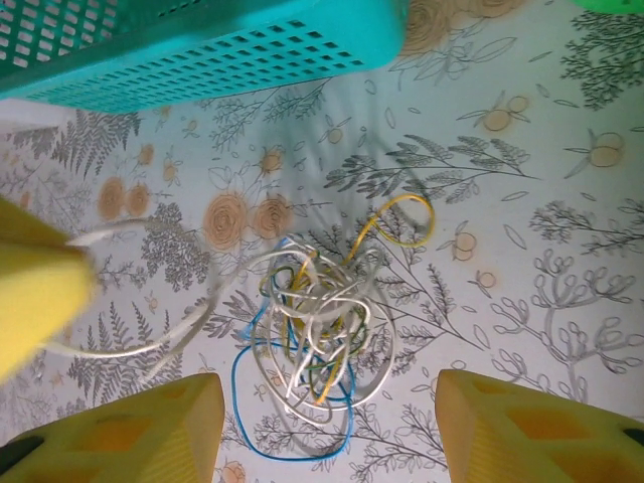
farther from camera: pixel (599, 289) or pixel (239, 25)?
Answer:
Pixel (599, 289).
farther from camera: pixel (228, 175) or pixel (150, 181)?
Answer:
Pixel (150, 181).
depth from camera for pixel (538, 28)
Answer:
18.2 centimeters.
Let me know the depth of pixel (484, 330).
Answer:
17.8 centimeters.
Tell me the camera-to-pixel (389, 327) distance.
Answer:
20.1 centimeters.
